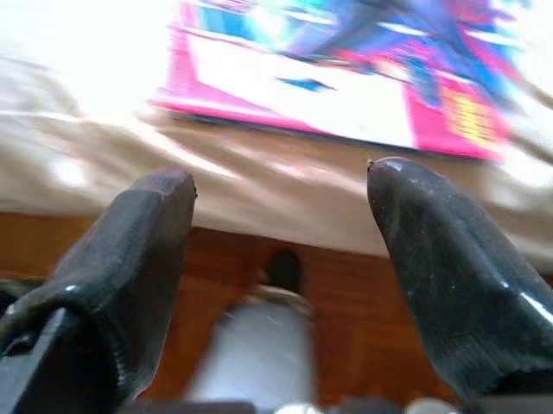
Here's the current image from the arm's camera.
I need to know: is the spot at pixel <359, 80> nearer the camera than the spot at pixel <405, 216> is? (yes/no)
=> No
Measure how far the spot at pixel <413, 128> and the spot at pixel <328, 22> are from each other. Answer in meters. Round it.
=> 0.08 m
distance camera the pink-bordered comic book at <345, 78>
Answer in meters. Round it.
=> 0.21 m
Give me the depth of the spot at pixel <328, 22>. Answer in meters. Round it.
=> 0.21 m
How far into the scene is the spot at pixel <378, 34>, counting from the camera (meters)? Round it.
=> 0.21 m
